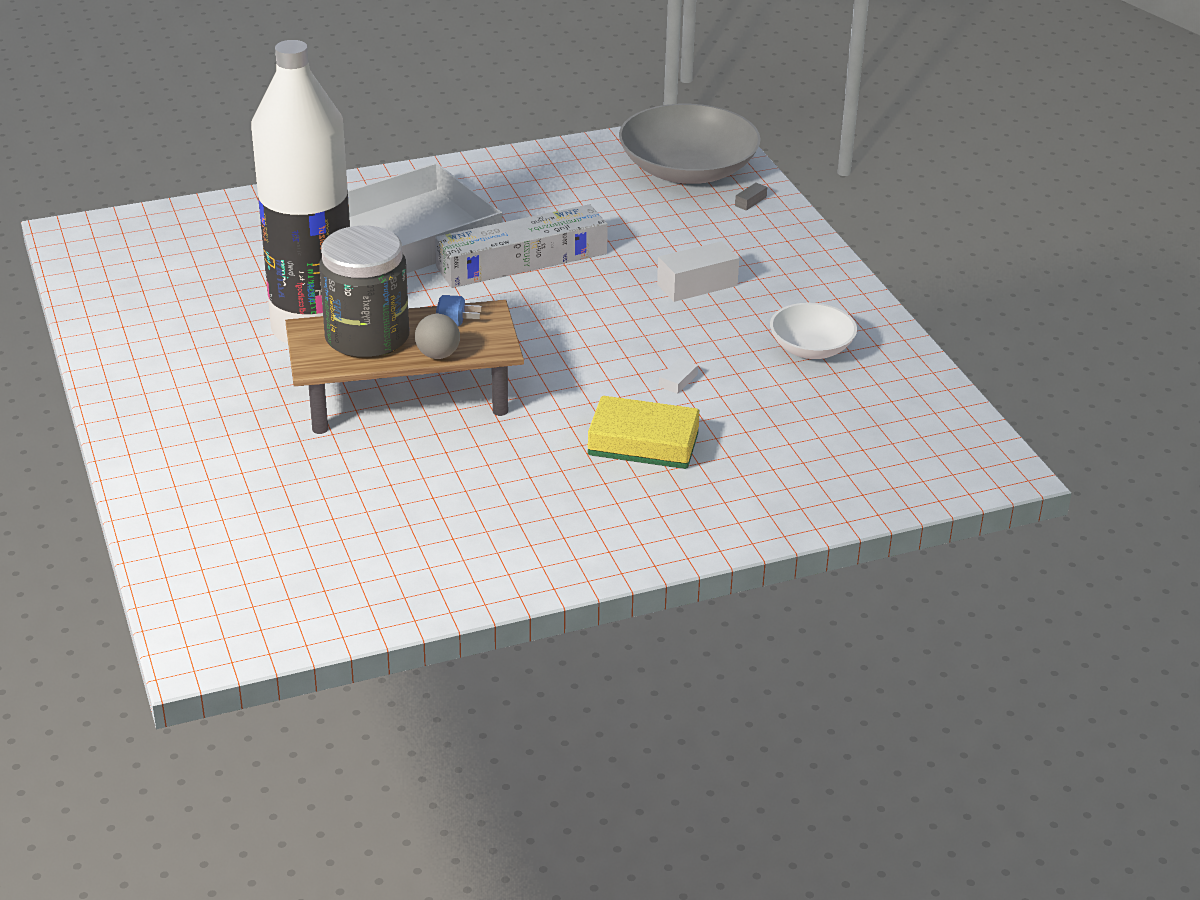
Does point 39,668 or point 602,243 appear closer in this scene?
point 602,243

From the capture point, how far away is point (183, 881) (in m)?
2.660

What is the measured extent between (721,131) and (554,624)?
86.3 centimetres

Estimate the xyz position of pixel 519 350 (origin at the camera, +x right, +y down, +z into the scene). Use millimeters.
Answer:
(-77, -95, 1904)

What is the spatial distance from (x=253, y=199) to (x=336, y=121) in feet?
1.255

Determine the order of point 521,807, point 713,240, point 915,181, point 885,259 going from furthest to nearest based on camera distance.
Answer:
1. point 915,181
2. point 885,259
3. point 521,807
4. point 713,240

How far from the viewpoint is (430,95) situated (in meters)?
4.515

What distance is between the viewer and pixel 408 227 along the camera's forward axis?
7.252 ft

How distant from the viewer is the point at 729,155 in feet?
7.700

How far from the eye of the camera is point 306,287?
6.491 feet

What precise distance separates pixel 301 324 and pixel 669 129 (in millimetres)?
636

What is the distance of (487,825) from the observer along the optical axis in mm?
2750

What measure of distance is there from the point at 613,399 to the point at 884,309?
0.359 m

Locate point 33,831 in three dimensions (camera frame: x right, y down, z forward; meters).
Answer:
(-0.777, 0.523, 2.726)

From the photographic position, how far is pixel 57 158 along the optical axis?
4.248m

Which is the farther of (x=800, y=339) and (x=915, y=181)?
(x=915, y=181)

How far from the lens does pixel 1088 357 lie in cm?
370.8

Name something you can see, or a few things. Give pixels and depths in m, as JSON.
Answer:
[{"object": "bowl", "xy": [689, 142], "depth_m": 2.374}, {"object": "box", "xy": [521, 245], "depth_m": 2.123}]
